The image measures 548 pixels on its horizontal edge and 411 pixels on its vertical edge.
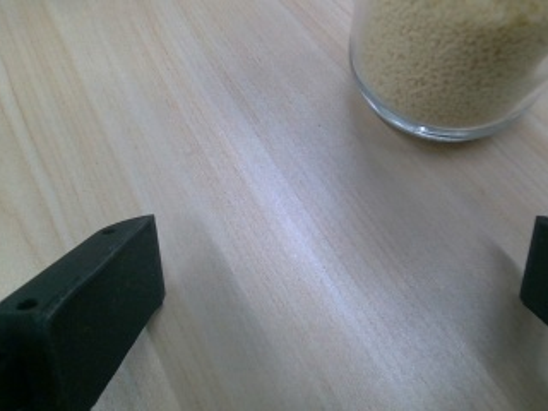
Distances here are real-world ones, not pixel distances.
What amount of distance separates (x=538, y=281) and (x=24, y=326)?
0.12 m

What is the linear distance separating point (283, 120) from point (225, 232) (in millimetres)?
62

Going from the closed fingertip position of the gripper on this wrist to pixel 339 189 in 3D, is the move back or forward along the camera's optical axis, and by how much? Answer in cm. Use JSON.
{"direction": "forward", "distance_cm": 4.9}

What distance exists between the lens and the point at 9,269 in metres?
0.15

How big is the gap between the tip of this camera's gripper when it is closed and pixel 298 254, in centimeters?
3.9

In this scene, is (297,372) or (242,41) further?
(242,41)

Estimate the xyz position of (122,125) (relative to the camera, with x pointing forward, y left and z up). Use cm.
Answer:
(18.2, 7.1, 3.7)

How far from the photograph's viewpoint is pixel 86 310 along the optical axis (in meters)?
0.08

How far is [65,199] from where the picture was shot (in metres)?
0.16

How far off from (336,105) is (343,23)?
0.06 metres

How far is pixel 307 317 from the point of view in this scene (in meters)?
0.14

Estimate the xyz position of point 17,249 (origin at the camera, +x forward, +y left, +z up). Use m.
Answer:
(0.155, 0.100, -0.017)

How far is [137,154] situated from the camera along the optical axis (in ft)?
0.57

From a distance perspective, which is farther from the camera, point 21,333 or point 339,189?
point 339,189

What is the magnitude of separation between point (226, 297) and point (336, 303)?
4.1cm

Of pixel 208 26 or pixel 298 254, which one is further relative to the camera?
pixel 208 26

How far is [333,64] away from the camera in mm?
194

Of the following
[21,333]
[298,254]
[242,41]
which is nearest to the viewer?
[21,333]

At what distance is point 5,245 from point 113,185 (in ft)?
0.15

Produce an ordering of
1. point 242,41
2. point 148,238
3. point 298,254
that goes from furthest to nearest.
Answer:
point 242,41 > point 298,254 > point 148,238

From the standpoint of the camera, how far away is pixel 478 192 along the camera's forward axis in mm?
155

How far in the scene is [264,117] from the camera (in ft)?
0.59

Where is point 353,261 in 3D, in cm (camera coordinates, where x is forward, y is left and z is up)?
(14.4, -3.2, -2.2)

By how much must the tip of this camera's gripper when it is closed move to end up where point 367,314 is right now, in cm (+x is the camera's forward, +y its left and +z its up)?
(2.4, -1.5, -3.4)

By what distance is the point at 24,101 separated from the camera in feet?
0.63

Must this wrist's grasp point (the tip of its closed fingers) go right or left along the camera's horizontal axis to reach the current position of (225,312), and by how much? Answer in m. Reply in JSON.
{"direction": "left", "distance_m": 0.037}

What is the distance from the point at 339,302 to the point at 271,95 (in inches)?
4.19
